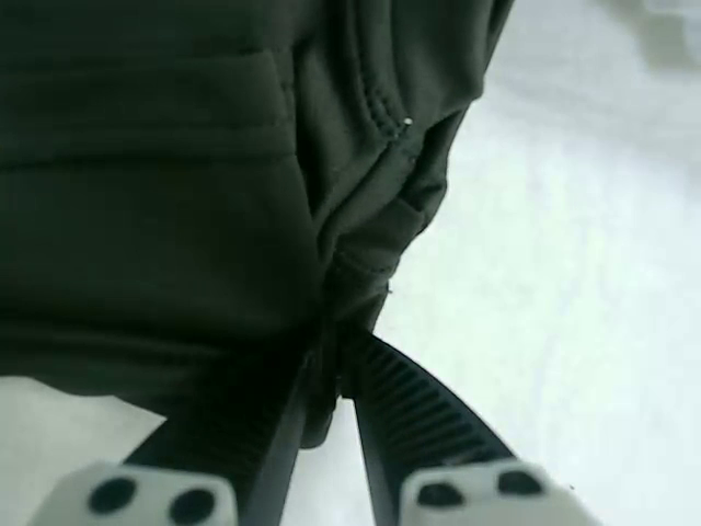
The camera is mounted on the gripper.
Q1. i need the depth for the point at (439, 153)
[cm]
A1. 12.0 cm

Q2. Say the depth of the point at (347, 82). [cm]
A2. 11.3 cm

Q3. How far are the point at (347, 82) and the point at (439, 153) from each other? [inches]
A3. 1.1 in

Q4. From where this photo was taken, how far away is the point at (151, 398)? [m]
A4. 0.120 m

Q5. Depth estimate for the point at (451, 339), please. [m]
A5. 0.129 m

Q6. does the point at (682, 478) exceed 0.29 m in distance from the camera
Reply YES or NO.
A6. NO

